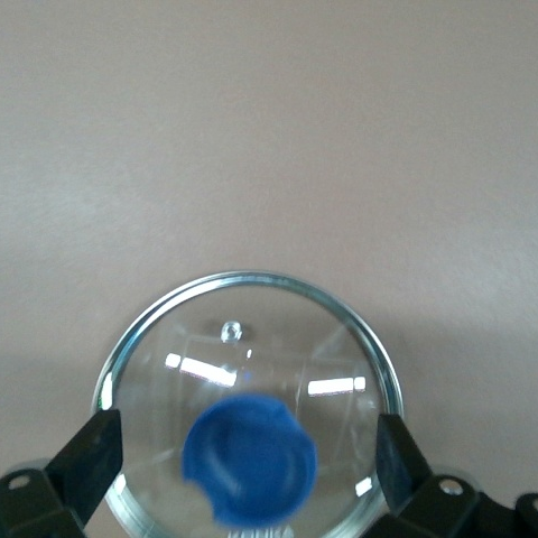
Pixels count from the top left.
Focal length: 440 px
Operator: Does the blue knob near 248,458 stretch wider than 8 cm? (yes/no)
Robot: No.
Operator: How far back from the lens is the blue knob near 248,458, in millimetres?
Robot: 190 mm.
